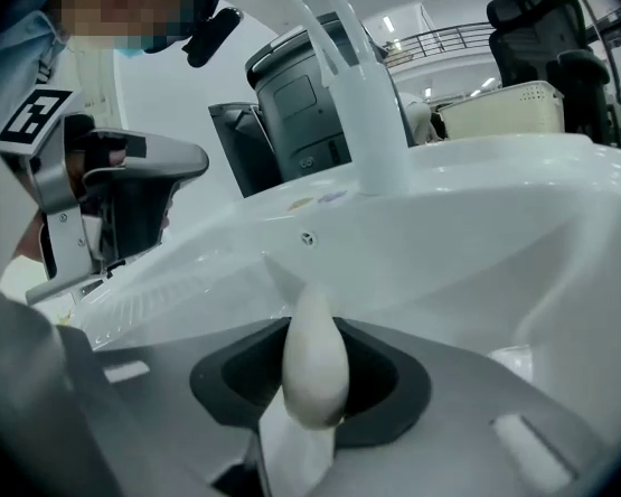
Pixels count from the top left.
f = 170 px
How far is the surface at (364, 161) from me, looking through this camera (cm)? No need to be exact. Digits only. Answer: 13
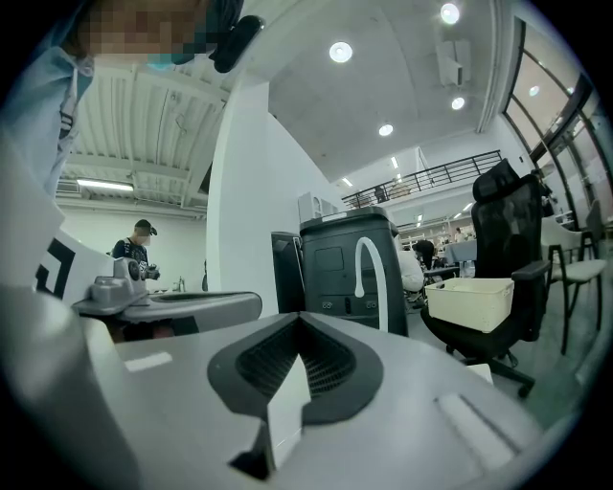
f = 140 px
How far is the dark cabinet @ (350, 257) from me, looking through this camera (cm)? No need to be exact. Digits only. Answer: 69
